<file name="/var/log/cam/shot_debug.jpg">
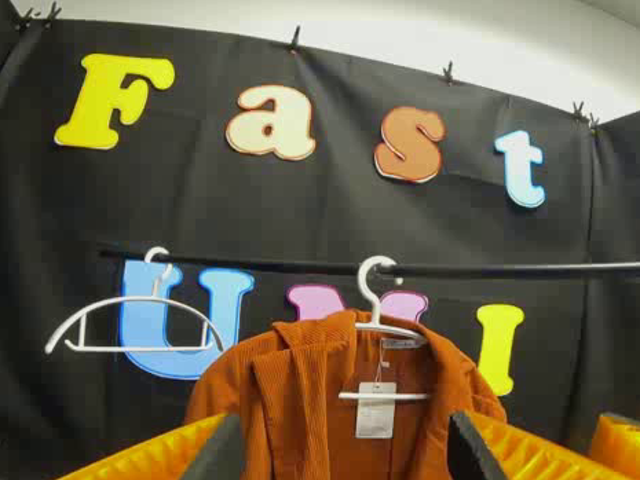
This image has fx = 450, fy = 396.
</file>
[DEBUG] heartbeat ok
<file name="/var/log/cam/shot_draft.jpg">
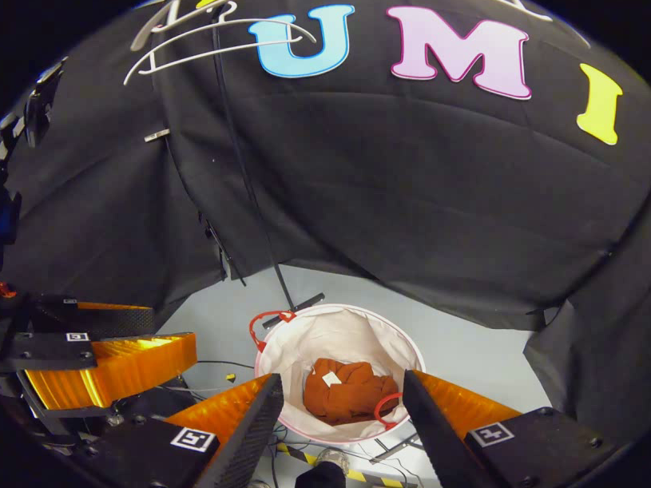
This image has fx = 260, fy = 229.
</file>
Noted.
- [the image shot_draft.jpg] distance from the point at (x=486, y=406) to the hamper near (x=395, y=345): 50.6 cm
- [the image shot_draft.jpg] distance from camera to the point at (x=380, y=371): 71.0 cm
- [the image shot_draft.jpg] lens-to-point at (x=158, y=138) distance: 75.5 cm
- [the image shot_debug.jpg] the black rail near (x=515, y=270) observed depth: 43.6 cm
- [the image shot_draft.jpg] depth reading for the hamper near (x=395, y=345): 53.6 cm
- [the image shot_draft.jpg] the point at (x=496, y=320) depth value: 95.9 cm
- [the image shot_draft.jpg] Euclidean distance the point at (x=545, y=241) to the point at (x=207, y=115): 127.7 cm
